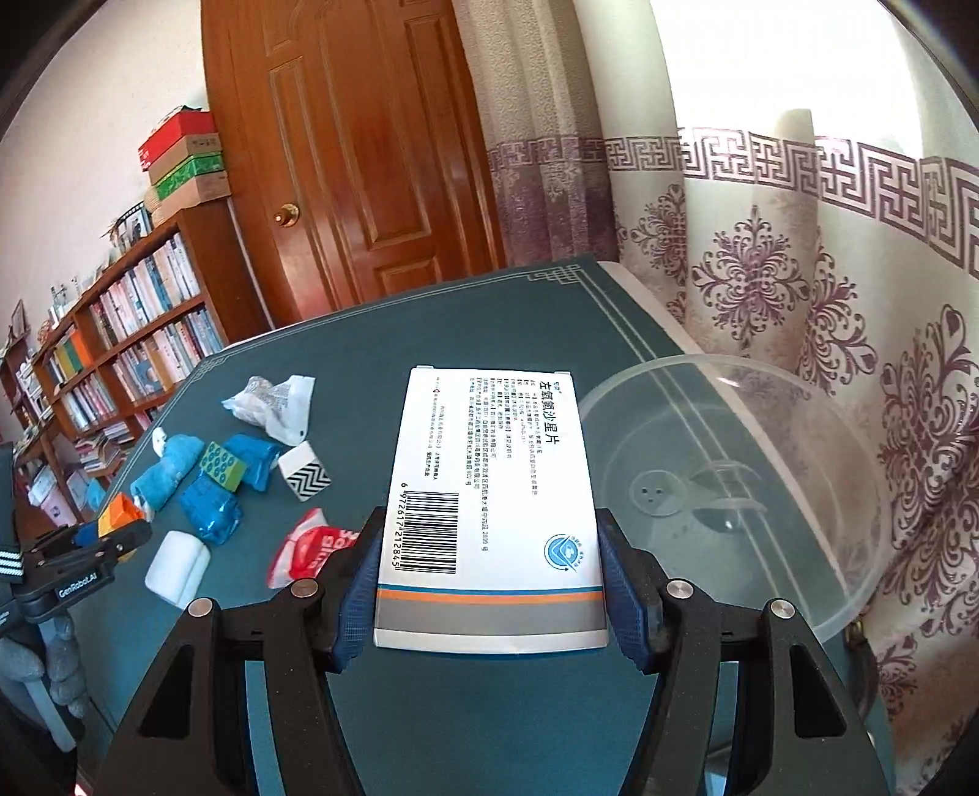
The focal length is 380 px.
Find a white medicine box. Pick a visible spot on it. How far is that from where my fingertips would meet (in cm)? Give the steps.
Where the fingertips would meet: pixel (494, 518), depth ≈ 12.9 cm
White medicine box: pixel (490, 490), depth ≈ 11.0 cm
Forward = object depth − fingertip depth = 11.0 − 12.9 = -1.9 cm
Right of the fingertips ≈ -0.1 cm
Down from the fingertips ≈ -1.4 cm
Distance = √(forward² + right² + down²) = √((-1.9)² + (-0.1)² + (-1.4)²) = 2.4 cm
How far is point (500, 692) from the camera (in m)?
0.146
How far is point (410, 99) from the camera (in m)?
0.723
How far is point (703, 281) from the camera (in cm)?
29.5
